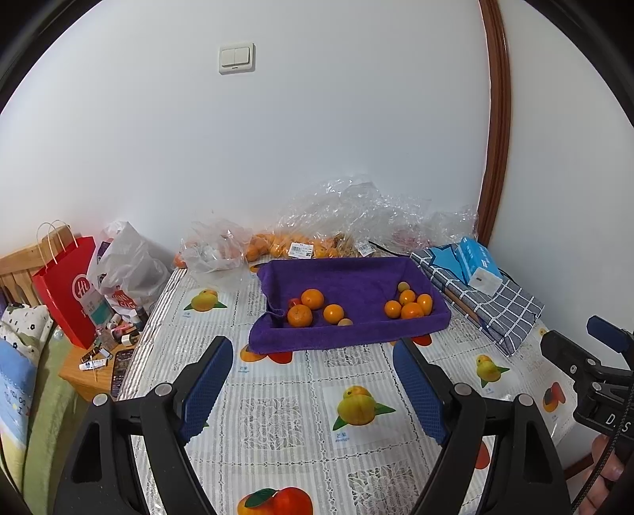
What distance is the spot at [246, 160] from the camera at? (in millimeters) about 552 mm
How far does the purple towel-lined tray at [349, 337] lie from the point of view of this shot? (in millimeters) about 369 mm
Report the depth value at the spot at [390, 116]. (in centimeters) about 52.8 cm
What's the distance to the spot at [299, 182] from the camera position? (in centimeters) about 60.3 cm
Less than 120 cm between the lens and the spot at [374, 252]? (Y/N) Y
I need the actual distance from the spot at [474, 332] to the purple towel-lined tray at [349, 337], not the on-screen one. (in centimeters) about 26.1 cm
